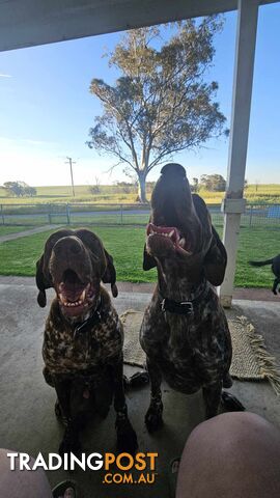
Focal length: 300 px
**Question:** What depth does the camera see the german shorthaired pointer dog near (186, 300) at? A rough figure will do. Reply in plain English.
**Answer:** The z-distance from the camera to the german shorthaired pointer dog near (186, 300) is 77 centimeters.

